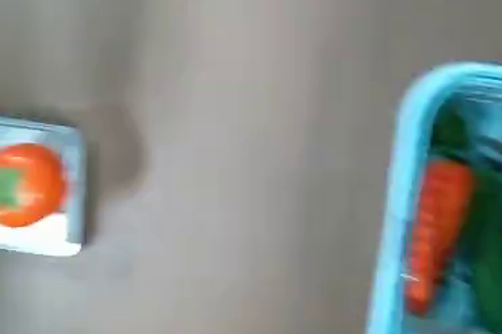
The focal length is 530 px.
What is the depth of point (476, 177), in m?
0.517
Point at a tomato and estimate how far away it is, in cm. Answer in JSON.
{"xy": [19, 181], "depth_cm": 49.2}
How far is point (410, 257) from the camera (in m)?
0.533
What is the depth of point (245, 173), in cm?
56.8
